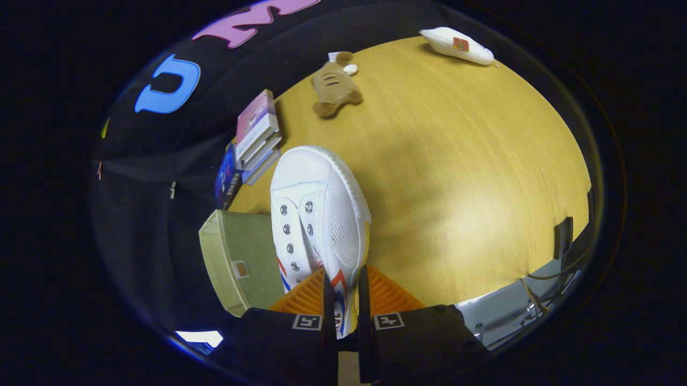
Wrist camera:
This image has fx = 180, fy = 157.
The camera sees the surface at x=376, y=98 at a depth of 33.0 cm.
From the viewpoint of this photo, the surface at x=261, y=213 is 48.4 cm away.
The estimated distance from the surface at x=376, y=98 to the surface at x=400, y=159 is 18.4 cm.
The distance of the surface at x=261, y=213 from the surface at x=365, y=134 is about 38.9 cm.
